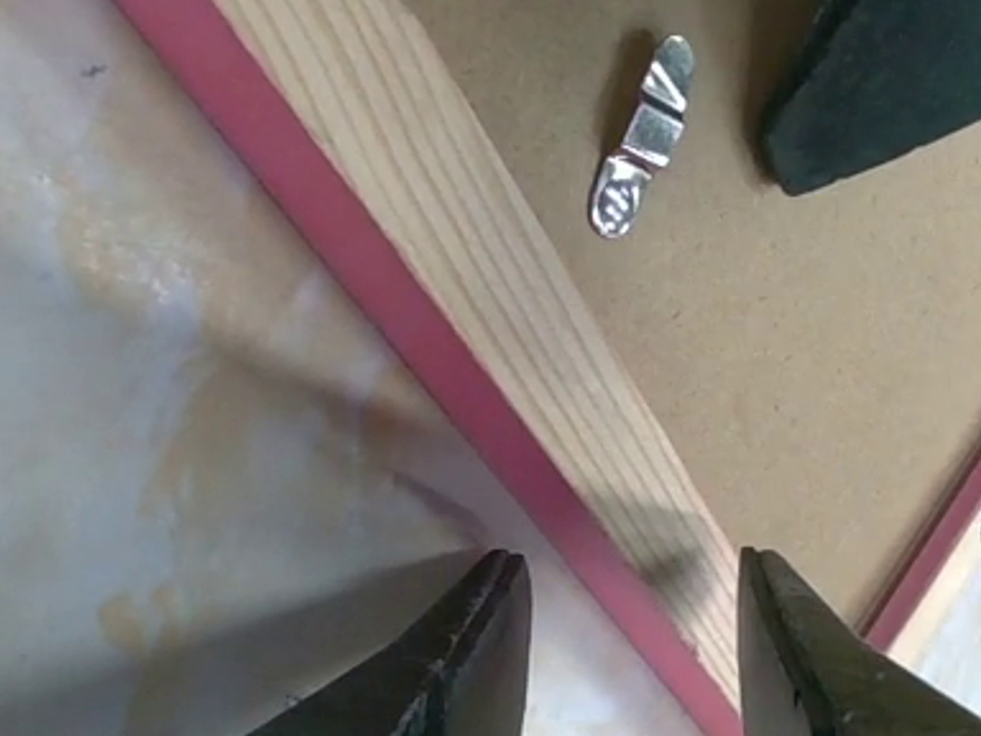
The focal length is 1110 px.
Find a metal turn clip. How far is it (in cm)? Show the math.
Location: (637, 159)
Opposite edges: (600, 234), (688, 50)
Span in pixels = √((688 − 600)² + (234 − 50)²) = 204 px
Real span ≈ 2.5 cm
Distance from the camera = focal length × real span / span in pixels = 1110 × 2.5 / 204 = 13.6 cm
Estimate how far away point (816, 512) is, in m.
0.189
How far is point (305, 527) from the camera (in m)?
0.128
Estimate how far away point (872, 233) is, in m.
0.178
